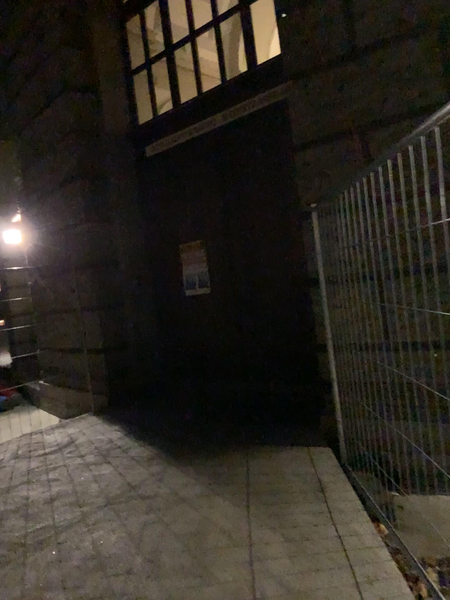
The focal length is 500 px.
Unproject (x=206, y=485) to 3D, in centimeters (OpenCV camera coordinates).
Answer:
(-11, 122, 317)

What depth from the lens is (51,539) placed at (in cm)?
277

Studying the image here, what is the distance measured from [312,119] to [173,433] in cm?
277

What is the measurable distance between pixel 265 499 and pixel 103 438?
6.51 feet

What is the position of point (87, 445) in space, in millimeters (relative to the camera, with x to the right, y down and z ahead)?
(-1165, 1290, 4246)

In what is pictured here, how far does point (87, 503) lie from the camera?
3135mm

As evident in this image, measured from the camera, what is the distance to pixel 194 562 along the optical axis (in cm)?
238

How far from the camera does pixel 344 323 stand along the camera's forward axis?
3029mm

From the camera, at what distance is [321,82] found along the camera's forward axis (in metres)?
3.61

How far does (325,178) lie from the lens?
12.0ft

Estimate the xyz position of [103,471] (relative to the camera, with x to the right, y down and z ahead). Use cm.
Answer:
(-88, 129, 363)

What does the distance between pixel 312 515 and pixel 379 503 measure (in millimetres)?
364

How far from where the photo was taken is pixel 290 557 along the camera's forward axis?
2318 millimetres

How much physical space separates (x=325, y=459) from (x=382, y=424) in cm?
93

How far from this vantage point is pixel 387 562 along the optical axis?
86.4 inches

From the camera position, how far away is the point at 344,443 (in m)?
3.26
